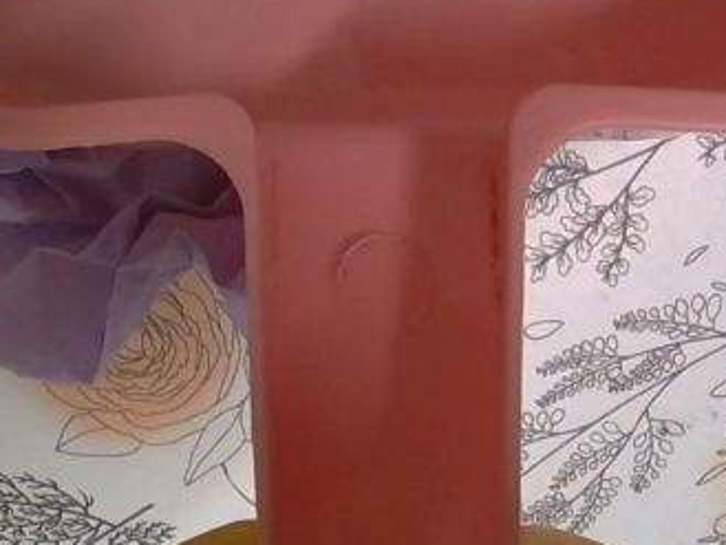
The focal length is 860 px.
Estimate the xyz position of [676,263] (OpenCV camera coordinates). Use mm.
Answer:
(55, -2, 149)

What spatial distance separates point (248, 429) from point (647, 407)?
0.07 meters

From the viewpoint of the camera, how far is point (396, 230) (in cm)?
7.6

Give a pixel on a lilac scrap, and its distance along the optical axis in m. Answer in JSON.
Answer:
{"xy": [87, 265], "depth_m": 0.127}

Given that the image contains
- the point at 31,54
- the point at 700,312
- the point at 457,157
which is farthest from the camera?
the point at 700,312

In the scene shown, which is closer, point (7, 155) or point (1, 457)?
point (7, 155)

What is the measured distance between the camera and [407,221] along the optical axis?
0.249 ft

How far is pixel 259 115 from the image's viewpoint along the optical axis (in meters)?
0.11

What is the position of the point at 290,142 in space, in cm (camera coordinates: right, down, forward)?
(-0.6, -1.2, 7.7)

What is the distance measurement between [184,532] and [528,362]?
2.94 inches

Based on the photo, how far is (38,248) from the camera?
128mm

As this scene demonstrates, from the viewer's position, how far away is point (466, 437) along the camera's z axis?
0.08 meters

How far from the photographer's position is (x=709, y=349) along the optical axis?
0.15m

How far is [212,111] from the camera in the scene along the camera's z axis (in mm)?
74

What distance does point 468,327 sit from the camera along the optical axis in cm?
7.6

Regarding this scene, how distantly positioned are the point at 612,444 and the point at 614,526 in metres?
0.02

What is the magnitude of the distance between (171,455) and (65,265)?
51 millimetres

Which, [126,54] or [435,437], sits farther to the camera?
[126,54]
